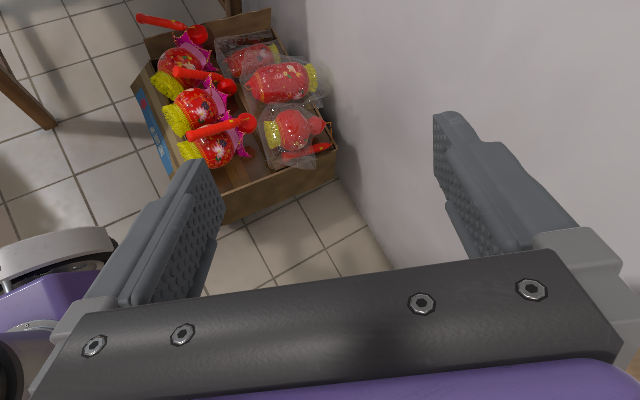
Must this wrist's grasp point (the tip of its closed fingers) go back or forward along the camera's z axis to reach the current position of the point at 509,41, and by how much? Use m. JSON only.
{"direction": "forward", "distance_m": 0.362}

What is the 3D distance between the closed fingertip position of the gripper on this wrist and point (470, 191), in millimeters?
69

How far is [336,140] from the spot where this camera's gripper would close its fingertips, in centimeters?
104.3

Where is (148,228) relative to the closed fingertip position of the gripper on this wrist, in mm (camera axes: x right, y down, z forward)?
(-55, 24, -40)

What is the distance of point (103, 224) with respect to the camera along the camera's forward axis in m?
1.107

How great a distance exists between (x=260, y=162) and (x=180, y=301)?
0.935 m

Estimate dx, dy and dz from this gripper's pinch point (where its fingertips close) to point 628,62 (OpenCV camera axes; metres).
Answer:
(0.353, -0.142, 0.252)

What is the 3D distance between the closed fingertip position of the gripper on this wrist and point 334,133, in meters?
1.036

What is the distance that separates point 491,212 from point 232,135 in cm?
85.8

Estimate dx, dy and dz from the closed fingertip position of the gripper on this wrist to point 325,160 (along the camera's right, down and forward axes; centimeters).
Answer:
(1.5, -9.8, 85.6)

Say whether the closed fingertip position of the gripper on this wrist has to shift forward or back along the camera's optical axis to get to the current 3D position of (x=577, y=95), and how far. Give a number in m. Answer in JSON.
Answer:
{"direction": "forward", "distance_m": 0.315}

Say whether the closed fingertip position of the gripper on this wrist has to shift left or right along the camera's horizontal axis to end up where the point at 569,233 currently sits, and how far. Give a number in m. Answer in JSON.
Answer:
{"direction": "right", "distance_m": 0.053}

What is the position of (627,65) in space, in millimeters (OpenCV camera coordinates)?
(354, -155, 407)

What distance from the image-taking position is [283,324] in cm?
6.2

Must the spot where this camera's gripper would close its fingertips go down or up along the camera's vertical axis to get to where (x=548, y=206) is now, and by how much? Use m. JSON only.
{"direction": "down", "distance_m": 0.017}

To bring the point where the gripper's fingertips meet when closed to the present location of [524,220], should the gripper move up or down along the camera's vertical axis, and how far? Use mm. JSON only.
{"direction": "down", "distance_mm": 20}

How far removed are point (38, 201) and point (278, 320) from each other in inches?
52.88

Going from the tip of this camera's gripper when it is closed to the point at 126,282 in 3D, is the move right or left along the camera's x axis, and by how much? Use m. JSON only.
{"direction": "left", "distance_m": 0.052}

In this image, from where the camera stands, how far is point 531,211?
8.5 cm

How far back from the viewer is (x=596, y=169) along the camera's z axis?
19.26 inches
